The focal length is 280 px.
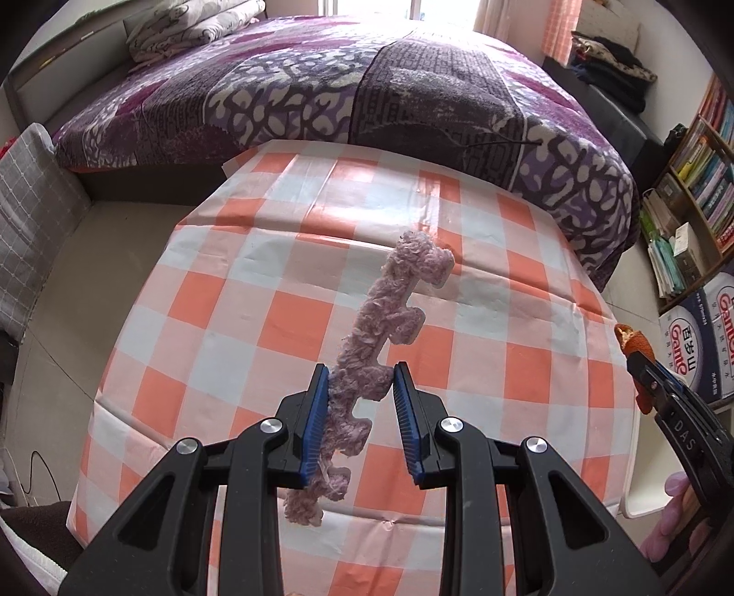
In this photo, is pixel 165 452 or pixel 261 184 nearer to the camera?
pixel 165 452

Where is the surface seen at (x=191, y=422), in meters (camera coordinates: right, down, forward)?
(-0.149, 0.104, 0.200)

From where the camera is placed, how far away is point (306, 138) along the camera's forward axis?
0.40m

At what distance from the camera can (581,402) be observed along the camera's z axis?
0.22m

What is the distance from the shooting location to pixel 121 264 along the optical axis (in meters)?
0.58

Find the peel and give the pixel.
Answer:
[636,342]

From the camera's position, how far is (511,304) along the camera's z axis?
25.9 centimetres

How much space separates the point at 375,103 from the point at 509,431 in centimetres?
44.1

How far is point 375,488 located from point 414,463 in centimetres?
15.6

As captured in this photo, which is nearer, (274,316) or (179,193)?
(274,316)

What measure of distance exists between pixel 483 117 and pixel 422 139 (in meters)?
0.10

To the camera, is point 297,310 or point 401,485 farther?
point 297,310

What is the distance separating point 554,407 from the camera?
21.7 cm

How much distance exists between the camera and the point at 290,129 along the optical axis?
1.277ft

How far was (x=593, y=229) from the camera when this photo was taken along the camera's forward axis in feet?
1.14

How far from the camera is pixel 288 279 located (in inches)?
10.36

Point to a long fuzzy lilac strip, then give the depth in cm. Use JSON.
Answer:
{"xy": [390, 317], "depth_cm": 12.3}

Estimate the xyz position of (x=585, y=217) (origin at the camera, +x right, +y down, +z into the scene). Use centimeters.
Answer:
(37.5, -14.5, 34.8)

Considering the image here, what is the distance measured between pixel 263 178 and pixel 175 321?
21.0 centimetres

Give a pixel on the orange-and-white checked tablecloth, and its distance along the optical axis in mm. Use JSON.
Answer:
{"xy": [257, 330], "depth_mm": 241}
